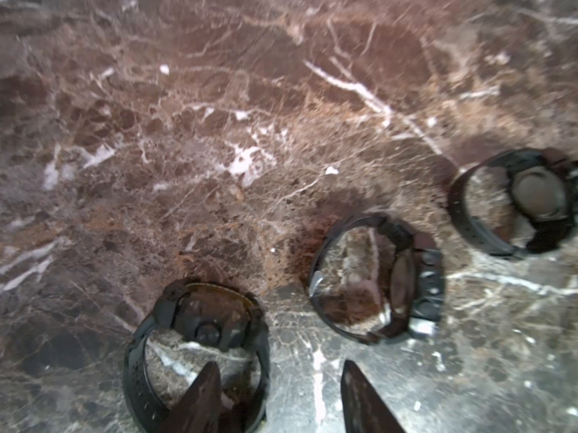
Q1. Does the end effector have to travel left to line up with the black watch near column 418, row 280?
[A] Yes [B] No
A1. B

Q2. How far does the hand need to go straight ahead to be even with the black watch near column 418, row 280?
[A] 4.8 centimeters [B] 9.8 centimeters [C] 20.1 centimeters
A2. A

